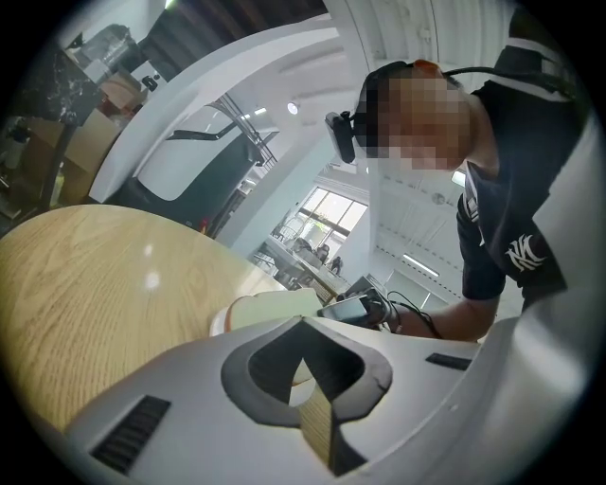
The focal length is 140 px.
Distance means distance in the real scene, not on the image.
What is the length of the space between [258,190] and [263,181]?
8.2 centimetres

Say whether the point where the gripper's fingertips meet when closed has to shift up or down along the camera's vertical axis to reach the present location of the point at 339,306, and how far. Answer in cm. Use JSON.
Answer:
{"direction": "down", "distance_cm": 3.6}

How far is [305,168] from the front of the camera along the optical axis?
0.895 meters

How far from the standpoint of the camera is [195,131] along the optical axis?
2.139 ft

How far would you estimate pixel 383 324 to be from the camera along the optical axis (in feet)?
0.675

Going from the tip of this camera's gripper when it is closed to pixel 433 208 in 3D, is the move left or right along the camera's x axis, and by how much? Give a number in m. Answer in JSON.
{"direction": "right", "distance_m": 2.056}

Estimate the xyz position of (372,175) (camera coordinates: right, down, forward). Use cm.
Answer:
(115.5, -111.3, 211.4)

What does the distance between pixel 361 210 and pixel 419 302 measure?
4296 mm

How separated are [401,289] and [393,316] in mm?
5650

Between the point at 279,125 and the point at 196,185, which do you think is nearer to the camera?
the point at 196,185

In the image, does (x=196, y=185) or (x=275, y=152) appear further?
(x=275, y=152)

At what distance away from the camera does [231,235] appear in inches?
33.28

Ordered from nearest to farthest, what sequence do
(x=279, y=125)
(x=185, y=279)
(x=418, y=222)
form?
(x=185, y=279)
(x=418, y=222)
(x=279, y=125)

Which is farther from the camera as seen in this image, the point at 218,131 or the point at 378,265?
the point at 378,265

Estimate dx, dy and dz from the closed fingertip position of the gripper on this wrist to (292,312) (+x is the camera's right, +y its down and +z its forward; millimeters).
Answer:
(-20, 24, 39)

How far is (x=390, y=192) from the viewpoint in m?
2.169

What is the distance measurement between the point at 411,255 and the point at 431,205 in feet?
7.705

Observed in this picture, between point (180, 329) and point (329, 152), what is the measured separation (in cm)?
120.6

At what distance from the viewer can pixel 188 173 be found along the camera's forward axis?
0.734m

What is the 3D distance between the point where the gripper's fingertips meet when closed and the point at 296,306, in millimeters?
57

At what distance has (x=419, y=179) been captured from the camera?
67.60 inches

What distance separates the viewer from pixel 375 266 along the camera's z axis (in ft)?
16.289

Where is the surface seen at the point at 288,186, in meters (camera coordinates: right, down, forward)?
(-0.094, -0.362, 0.876)

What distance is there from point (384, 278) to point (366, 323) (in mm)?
5426

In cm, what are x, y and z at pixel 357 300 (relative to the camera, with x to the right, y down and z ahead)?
(8.4, 9.0, 20.5)

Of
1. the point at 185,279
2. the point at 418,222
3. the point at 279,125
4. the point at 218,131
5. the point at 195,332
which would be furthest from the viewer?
the point at 279,125

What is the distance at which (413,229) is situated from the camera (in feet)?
9.235
